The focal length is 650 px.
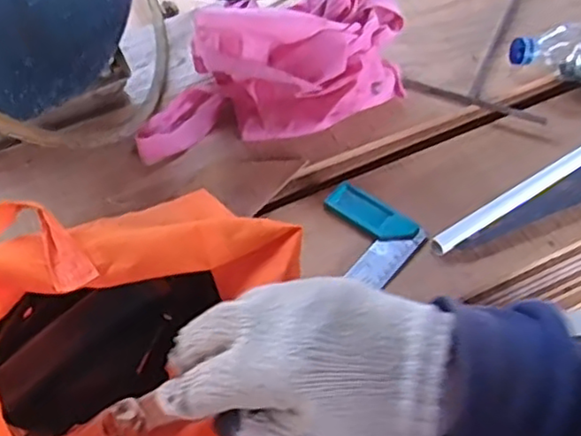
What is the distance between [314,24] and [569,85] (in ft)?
1.17

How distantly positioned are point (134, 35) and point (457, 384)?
80.1 centimetres

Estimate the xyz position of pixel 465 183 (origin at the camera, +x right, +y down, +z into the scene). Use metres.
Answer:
(0.201, -0.037, 0.775)

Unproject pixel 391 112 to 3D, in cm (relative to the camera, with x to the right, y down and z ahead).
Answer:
(11.9, -12.4, 80.6)

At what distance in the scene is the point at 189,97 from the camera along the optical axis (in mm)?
792

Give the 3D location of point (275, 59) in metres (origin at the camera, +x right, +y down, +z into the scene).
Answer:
(-0.019, -0.171, 0.730)

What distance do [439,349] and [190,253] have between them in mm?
192

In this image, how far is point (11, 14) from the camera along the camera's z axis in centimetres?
57.8

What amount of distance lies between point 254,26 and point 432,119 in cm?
24.9

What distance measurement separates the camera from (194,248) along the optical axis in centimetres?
43.5

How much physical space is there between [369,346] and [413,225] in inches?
16.09

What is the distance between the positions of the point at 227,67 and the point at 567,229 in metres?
0.41

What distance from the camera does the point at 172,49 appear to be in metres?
0.89

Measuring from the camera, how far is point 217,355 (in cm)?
33.5

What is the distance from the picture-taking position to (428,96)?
0.82 metres

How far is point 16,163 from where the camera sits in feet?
2.44

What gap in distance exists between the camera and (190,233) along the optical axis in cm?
43.4

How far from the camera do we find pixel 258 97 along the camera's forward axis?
2.470 feet
